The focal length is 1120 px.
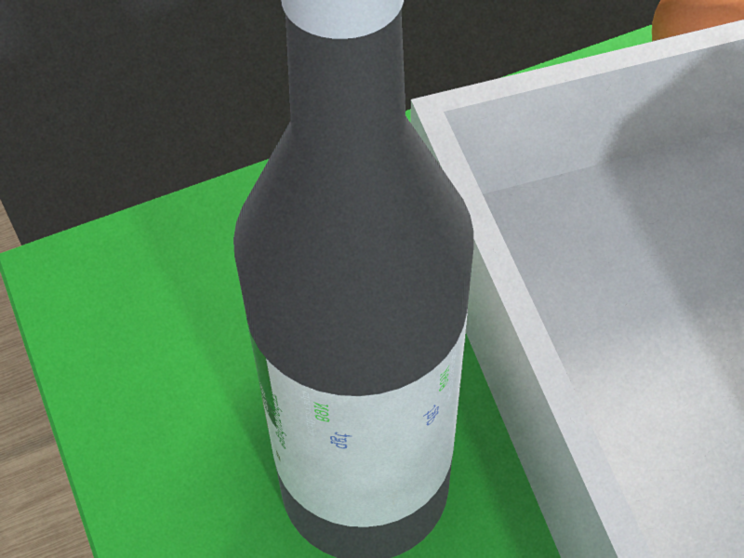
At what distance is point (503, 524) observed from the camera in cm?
49.6

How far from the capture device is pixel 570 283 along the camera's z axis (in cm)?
56.4

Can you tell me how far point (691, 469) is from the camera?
50.6cm

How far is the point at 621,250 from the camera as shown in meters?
0.575

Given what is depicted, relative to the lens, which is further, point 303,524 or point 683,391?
point 683,391

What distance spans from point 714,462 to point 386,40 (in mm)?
313

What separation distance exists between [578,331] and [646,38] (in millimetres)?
214

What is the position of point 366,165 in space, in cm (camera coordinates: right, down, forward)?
(-0.1, -3.1, 30.4)

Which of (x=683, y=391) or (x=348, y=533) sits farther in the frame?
(x=683, y=391)

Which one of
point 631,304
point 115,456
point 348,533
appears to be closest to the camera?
point 348,533

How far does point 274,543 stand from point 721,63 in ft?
1.062

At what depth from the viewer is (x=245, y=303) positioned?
362 mm

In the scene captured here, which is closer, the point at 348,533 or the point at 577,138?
the point at 348,533

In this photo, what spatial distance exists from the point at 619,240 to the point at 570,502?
0.575 ft

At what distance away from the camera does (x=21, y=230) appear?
1.065 metres

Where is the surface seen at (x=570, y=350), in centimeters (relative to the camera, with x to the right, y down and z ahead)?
(9.6, 3.4, 54.2)

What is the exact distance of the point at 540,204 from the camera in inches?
23.34

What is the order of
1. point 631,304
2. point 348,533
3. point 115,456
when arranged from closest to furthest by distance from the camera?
1. point 348,533
2. point 115,456
3. point 631,304

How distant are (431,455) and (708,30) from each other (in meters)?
0.277

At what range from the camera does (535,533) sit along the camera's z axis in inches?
19.42

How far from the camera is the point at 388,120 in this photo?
0.968 feet

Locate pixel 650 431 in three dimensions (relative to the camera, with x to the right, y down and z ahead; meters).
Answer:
(0.128, 0.070, 0.517)

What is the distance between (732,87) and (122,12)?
52.7cm
